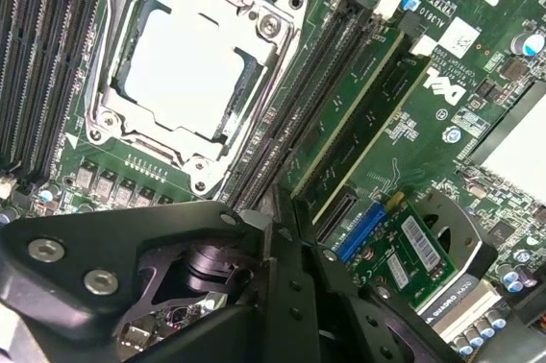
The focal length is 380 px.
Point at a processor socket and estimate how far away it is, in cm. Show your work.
Pixel: (190, 81)
Opposite edges: (120, 33), (265, 105)
Apparent size = sqrt((265 - 120)**2 + (105 - 33)**2) = 162 px
True size ~ 6.7 cm
Depth = focal length * true size / apparent size = 380 * 6.7 / 162 = 15.7 cm
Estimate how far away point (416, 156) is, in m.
0.185
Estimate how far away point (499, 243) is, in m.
0.208
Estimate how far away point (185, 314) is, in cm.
24.0
